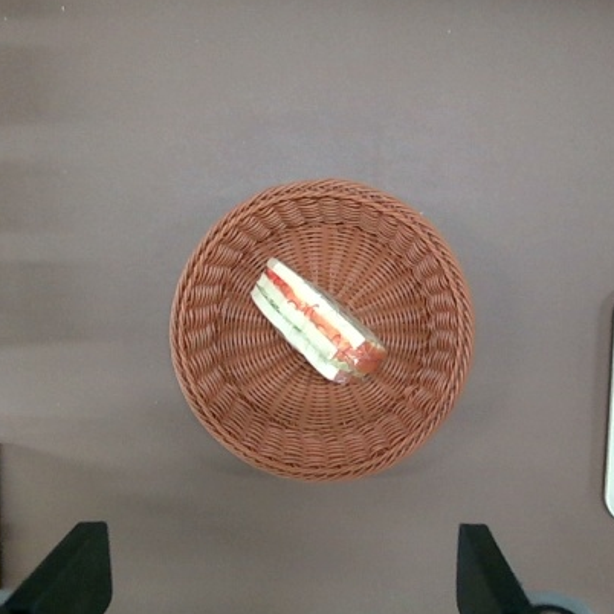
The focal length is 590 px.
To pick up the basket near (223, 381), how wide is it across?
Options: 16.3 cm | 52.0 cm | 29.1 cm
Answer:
29.1 cm
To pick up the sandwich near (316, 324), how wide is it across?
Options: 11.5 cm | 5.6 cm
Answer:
5.6 cm
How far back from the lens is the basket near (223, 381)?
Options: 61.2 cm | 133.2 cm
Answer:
61.2 cm
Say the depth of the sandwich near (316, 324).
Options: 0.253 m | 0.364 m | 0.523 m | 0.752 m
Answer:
0.523 m
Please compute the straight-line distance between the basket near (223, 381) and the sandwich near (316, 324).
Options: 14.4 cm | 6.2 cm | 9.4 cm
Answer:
14.4 cm
